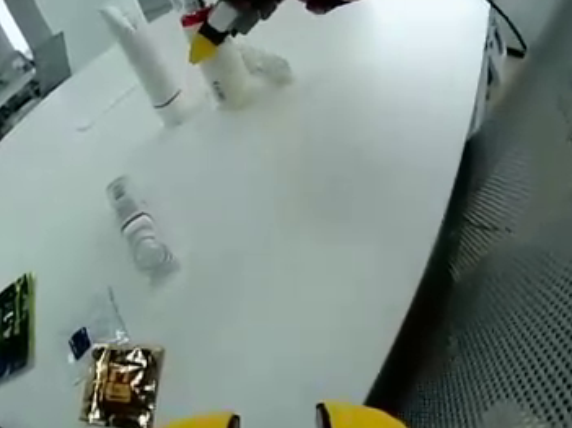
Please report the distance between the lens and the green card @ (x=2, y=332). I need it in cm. 25.7 centimeters
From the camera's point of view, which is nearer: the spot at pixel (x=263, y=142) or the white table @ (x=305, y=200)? The white table @ (x=305, y=200)
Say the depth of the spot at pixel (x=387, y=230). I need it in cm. 23.9 centimeters
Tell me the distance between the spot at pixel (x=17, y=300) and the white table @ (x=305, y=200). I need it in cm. 32.4 centimeters
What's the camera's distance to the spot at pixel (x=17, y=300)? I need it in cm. 28.2 centimeters
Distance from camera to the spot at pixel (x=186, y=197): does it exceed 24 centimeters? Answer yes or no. Yes
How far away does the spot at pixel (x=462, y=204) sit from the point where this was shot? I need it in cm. 24.7 centimeters
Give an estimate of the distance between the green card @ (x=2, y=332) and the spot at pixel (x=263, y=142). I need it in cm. 35.0 centimeters
